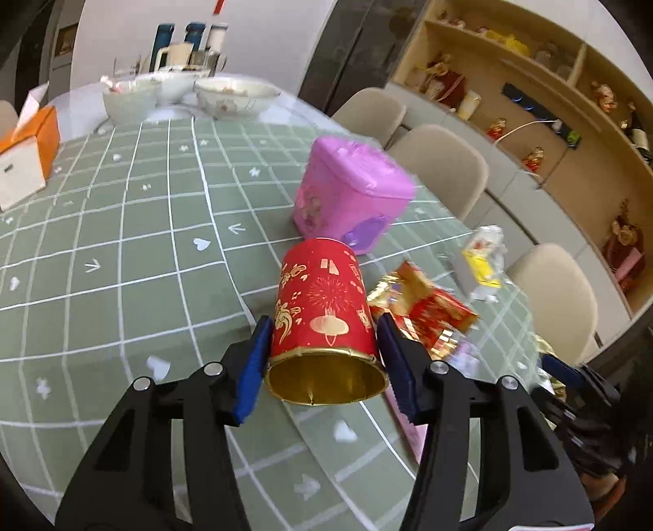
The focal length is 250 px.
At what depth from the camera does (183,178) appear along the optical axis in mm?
238

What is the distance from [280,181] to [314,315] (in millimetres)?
234

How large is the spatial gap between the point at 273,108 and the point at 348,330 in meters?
0.600

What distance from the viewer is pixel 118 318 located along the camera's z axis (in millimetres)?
123

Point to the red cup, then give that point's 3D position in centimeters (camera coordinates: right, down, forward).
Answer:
(324, 314), at (0.0, 2.3, 10.5)

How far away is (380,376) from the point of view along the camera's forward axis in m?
0.108

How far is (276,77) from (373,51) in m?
0.810

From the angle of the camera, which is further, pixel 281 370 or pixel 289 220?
pixel 289 220

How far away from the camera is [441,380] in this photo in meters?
0.067

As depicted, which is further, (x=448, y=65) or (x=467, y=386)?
(x=448, y=65)

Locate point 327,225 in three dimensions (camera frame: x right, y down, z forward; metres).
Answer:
(0.003, -0.028, 0.201)

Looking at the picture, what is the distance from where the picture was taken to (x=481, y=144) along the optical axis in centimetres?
82.9

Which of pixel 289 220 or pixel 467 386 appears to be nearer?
pixel 467 386

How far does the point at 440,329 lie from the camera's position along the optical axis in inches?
7.30

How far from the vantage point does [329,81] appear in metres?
1.433

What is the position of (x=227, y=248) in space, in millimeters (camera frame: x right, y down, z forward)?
(-82, -11, 200)

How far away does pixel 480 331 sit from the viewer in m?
0.247

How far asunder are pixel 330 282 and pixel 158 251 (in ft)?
0.479
